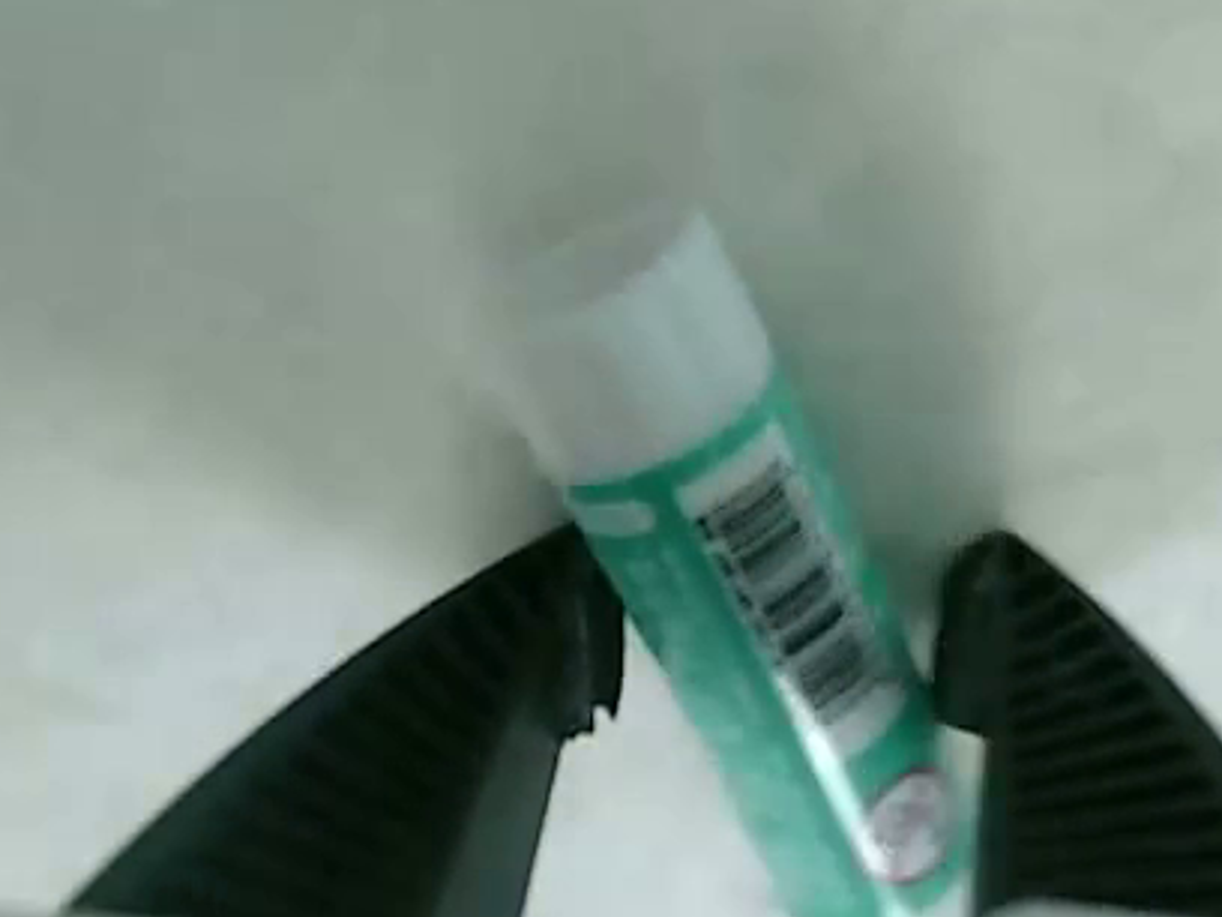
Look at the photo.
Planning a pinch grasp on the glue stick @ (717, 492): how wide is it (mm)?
23

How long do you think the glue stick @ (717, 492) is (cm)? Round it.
8

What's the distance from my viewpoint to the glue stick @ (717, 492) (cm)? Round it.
12

